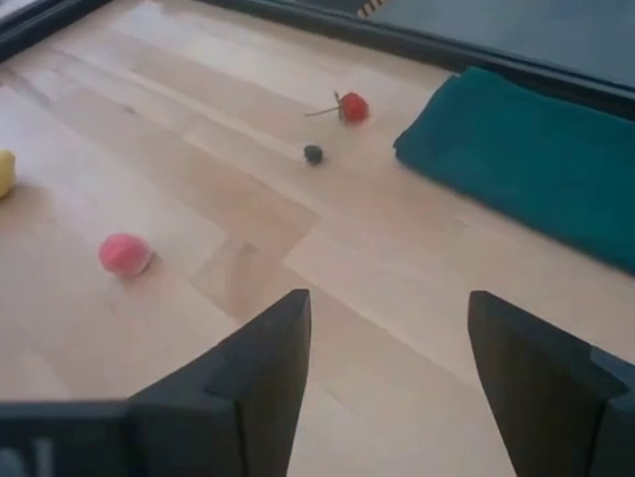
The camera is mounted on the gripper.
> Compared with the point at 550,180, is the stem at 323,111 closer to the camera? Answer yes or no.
no
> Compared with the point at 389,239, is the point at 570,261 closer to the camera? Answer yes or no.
yes
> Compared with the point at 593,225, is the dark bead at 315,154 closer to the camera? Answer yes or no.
no
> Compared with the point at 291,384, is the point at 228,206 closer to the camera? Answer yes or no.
no
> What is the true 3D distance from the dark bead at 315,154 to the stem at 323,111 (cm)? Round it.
6
